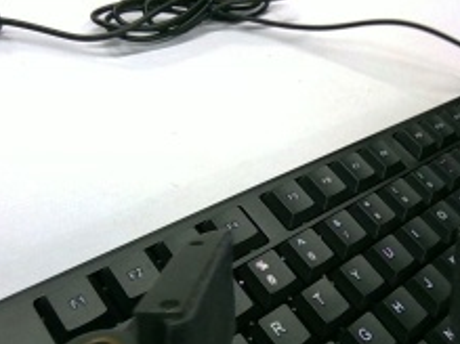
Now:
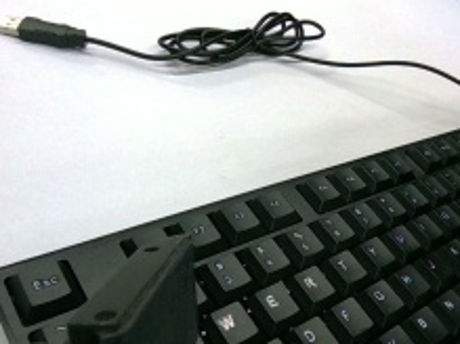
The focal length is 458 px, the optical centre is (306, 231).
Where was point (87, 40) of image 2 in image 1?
[0, 22]
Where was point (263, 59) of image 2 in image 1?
[222, 28]
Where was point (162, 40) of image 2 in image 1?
[96, 15]
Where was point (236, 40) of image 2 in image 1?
[188, 8]
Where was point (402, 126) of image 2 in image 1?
[389, 98]
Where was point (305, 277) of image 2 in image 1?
[274, 322]
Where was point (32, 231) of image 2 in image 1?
out of view
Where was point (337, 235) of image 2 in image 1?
[312, 259]
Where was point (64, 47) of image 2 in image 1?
out of view
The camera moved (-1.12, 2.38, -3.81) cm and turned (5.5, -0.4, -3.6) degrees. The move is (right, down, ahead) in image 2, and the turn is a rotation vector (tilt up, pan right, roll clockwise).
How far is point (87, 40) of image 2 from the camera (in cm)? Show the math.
In image 1: (0, 22)
Lens distortion: small
Without the rotation = (0, 22) rotated by (-5.5, 0.4, 3.6) degrees = (28, 56)
Parallax in x = 28 - 87 = -59 px
Pixels from centre = 28 - 306 = -278 px
Depth = (focal length * move right - pixels from centre * move ahead) / parallax = (458 * (-1.12) - (-278) * (-3.81)) / (-59) = (-512.96 - 1059.18) / (-59) = -1572.14 / (-59) = 26.6 cm
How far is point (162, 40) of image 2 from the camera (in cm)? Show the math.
In image 1: (96, 15)
Lens distortion: small
Without the rotation = (96, 15) rotated by (-5.5, 0.4, 3.6) degrees = (120, 55)
Parallax in x = 120 - 162 = -42 px
Pixels from centre = 120 - 306 = -186 px
Depth = (focal length * move right - pixels from centre * move ahead) / parallax = (458 * (-1.12) - (-186) * (-3.81)) / (-42) = (-512.96 - 708.66) / (-42) = -1221.62 / (-42) = 29.1 cm
